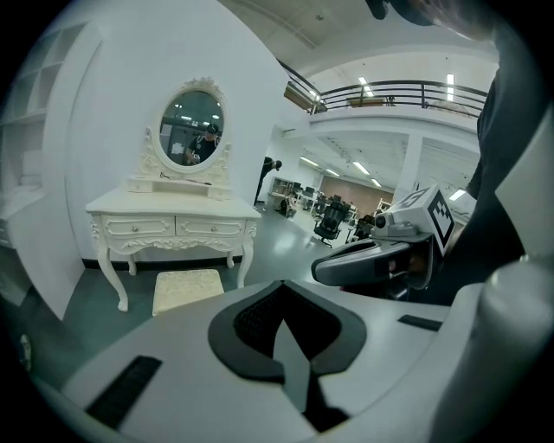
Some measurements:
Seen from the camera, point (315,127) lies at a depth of 303.4 cm.
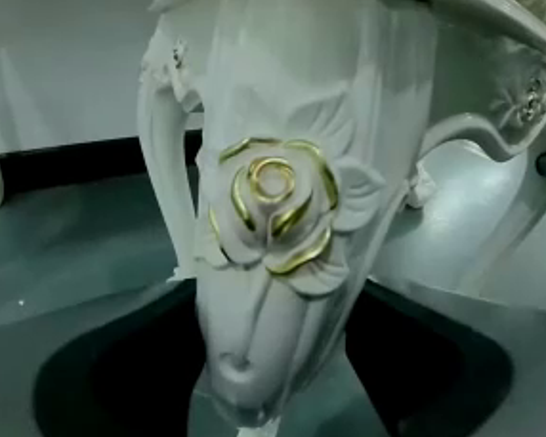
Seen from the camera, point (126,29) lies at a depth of 48.1 cm.
